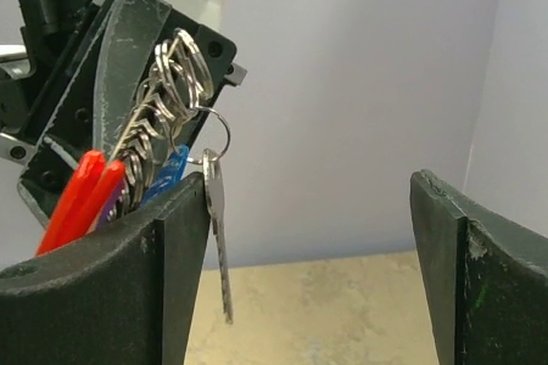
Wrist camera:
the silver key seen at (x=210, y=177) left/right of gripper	Left
